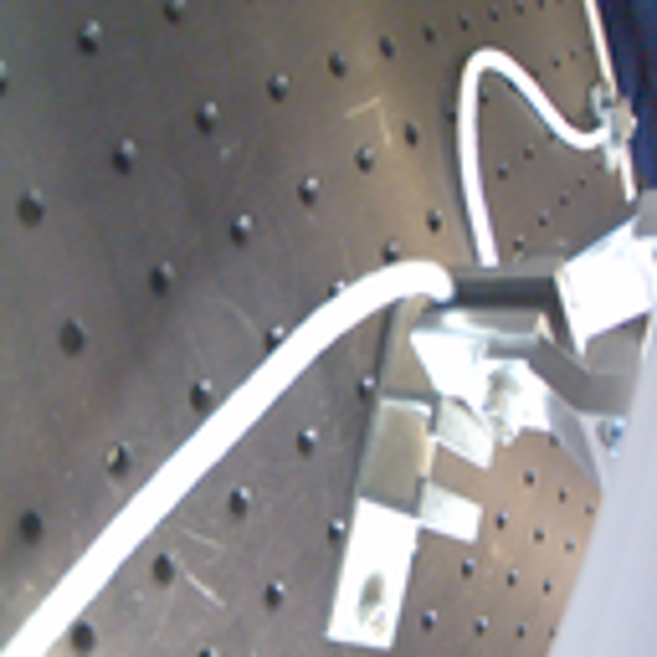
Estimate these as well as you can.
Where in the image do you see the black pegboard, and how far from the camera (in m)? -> (161,182), 0.14 m
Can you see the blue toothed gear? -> No
